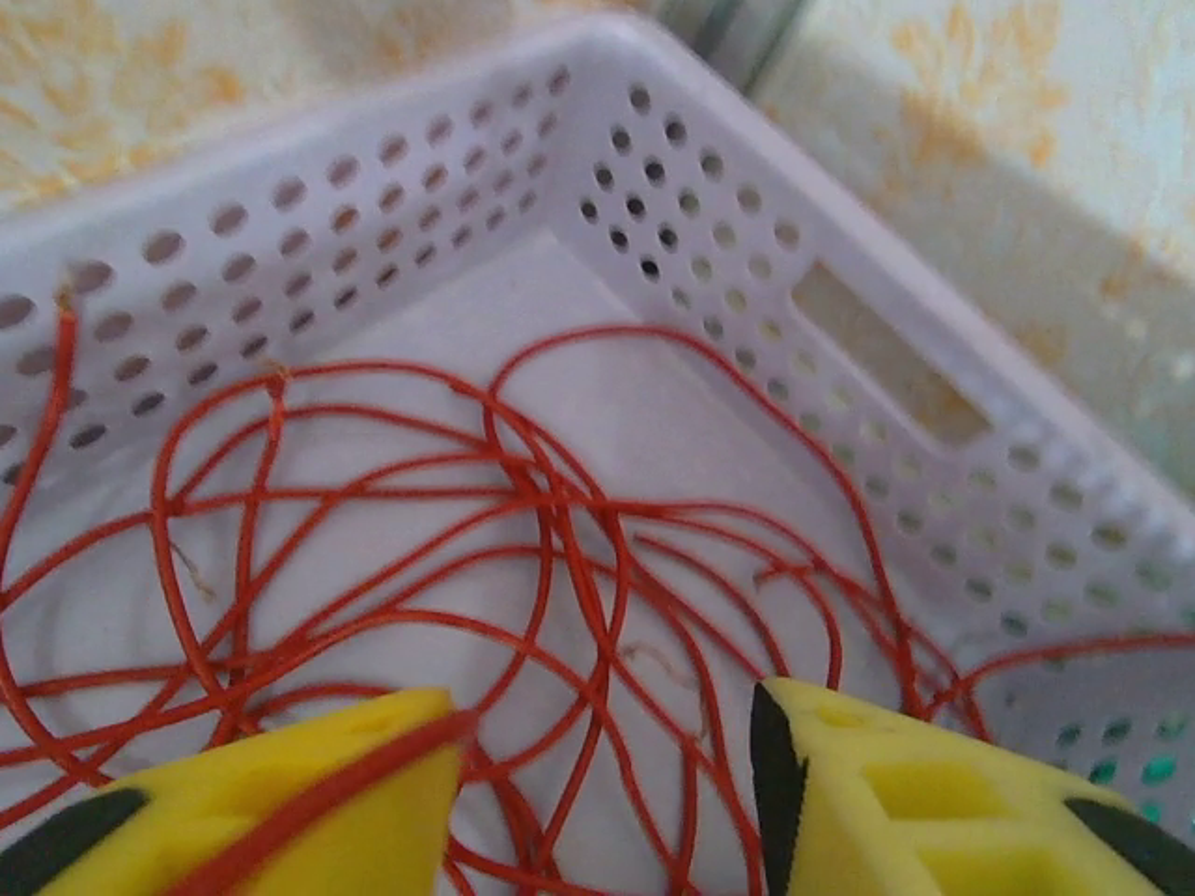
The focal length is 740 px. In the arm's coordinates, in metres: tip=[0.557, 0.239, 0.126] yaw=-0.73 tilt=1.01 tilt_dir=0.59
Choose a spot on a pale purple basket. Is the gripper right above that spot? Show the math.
Pale purple basket: at (897, 374)
Going straight down, the gripper lands at: (457, 782)
Offset right in the picture ~ 0.110 m
Offset up in the picture ~ 0.108 m
Picture right, in the arm's axes = (cos(yaw), sin(yaw)) = (cos(-0.73), sin(-0.73)) = (0.745, -0.667)
Picture up, in the arm's axes = (-sin(yaw), cos(yaw)) = (0.667, 0.745)
Move = offset right * picture right + offset up * picture up = 0.110 * (0.745, -0.667) + 0.108 * (0.667, 0.745) = (0.154, 0.007) m
Goal = tip + move = (0.557, 0.239) + (0.154, 0.007) = (0.711, 0.246) m
Length of the move = sqrt(0.154**2 + 0.007**2) = 0.154 m
Lined up (within 0.02 m)? 0.154 >= 0.02, so no
